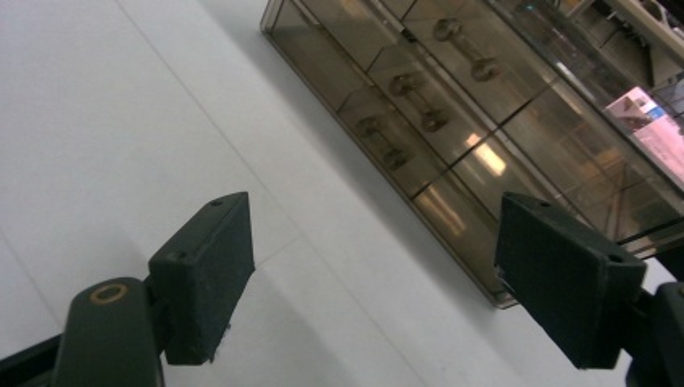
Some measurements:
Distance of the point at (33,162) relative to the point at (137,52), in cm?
8.0

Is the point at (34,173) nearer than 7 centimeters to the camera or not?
no

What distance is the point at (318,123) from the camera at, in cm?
21.6

